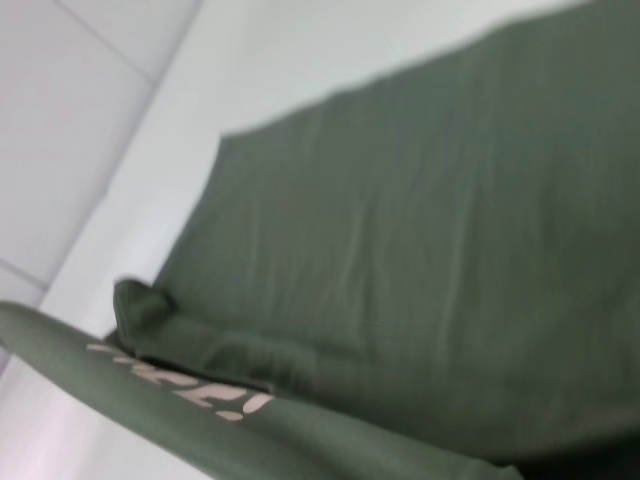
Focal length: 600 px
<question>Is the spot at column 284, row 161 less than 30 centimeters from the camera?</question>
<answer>No</answer>
